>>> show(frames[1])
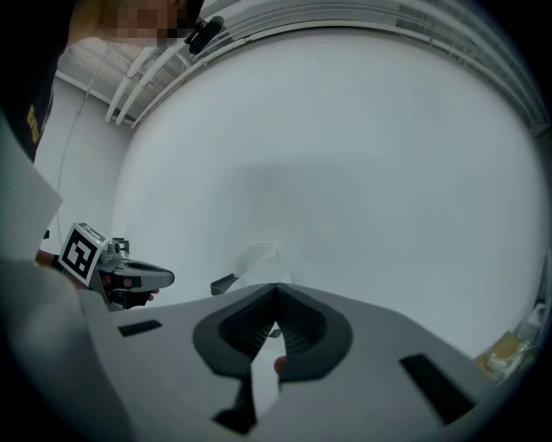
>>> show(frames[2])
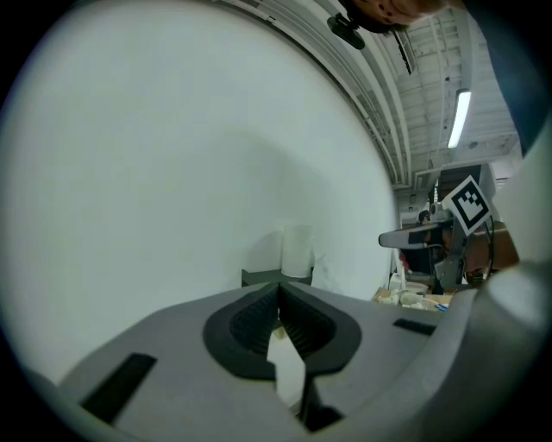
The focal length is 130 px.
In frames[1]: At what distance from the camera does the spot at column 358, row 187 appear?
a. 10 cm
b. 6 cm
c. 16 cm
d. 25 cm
d
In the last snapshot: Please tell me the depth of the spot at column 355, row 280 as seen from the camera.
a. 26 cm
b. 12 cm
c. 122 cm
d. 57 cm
d
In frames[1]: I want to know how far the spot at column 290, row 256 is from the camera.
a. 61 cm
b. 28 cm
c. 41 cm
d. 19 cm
b
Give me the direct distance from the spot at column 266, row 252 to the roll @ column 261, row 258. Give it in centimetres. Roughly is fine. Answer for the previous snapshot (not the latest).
2 cm
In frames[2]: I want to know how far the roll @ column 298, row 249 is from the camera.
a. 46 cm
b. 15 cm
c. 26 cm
c
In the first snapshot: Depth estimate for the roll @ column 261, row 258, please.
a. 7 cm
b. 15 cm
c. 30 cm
c
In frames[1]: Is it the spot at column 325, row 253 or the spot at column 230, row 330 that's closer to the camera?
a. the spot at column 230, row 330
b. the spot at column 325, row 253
a
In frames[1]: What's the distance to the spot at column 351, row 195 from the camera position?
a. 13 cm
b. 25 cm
b
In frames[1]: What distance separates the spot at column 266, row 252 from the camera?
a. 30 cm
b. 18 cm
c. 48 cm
a
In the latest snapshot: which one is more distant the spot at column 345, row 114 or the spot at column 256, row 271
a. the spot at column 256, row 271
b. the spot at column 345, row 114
b
